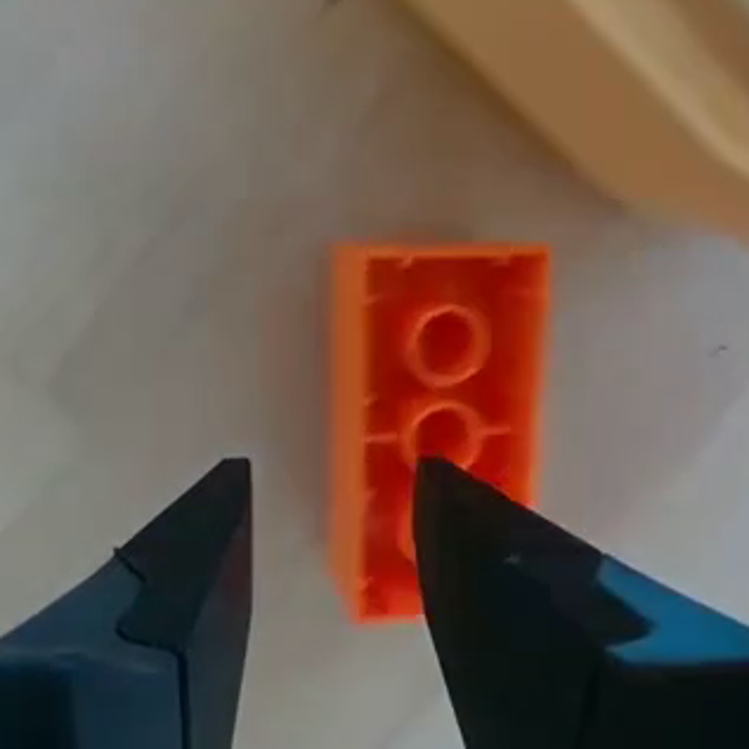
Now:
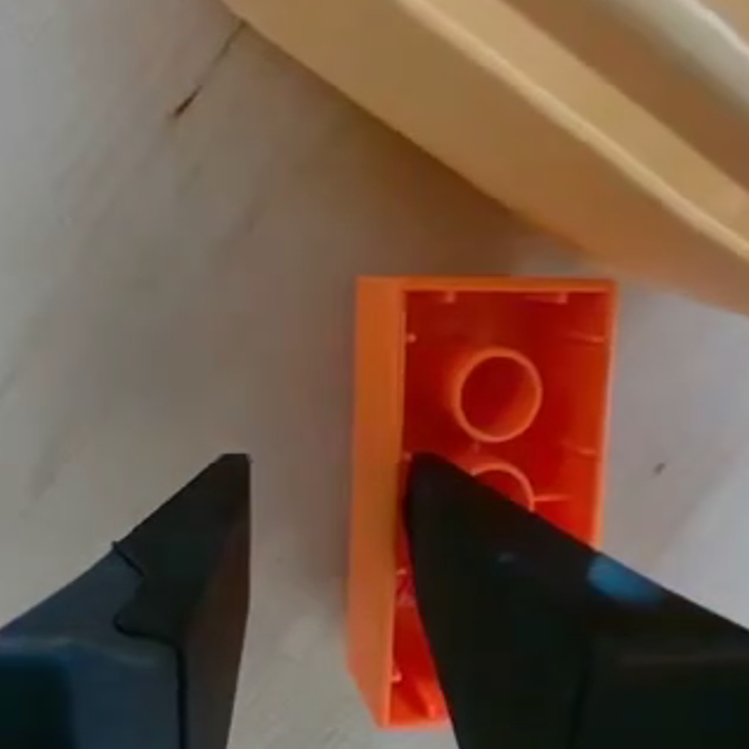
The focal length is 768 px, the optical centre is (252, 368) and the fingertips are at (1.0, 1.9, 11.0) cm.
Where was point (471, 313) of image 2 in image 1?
[425, 275]
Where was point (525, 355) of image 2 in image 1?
[473, 310]
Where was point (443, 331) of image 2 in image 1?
[400, 292]
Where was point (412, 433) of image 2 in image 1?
[374, 380]
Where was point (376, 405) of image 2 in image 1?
[345, 355]
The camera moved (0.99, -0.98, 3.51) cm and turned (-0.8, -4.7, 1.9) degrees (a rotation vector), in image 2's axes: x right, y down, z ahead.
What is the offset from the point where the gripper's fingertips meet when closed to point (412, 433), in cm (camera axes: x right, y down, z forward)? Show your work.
In image 1: (374, 380)
Lens distortion: small
Corrected for the turn = (374, 380) rotated by (0.8, 4.7, -1.9) degrees = (440, 364)
Shift in y = 364 − 433 = -69 px
Pixels from centre = 364 − 368 = -4 px
Depth = (focal length × move down − pixels from centre × move ahead) / shift = (768 × (-0.98) − (-4) × 3.51) / (-69) = (-752.64 − (-14.04)) / (-69) = -738.6 / (-69) = 10.7 cm
Right of the camera = (x − centre x) × depth / focal length = (412 − 252) × 10.7 / 768 = 2.2 cm
Down from the camera = (y − centre y) × depth / focal length = (433 − 368) × 10.7 / 768 = 0.9 cm
Offset = (right, down, depth) − fingertips = (2.2, 0.9, 10.7) − (1.0, 1.9, 11.0) = (1.2, -1.0, -0.3) cm
Between the fingers? maybe
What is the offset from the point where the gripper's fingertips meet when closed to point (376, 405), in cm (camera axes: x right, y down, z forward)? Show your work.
In image 1: (345, 355)
Lens distortion: small
Corrected for the turn = (345, 355) rotated by (0.8, 4.7, -1.9) degrees = (409, 340)
Shift in y = 340 − 405 = -65 px
Pixels from centre = 340 − 368 = -28 px
Depth = (focal length × move down − pixels from centre × move ahead) / shift = (768 × (-0.98) − (-28) × 3.51) / (-65) = (-752.64 − (-98.28)) / (-65) = -654.36 / (-65) = 10.1 cm
Right of the camera = (x − centre x) × depth / focal length = (376 − 252) × 10.1 / 768 = 1.6 cm
Down from the camera = (y − centre y) × depth / focal length = (405 − 368) × 10.1 / 768 = 0.5 cm
Offset = (right, down, depth) − fingertips = (1.6, 0.5, 10.1) − (1.0, 1.9, 11.0) = (0.6, -1.4, -0.9) cm
Between the fingers? maybe
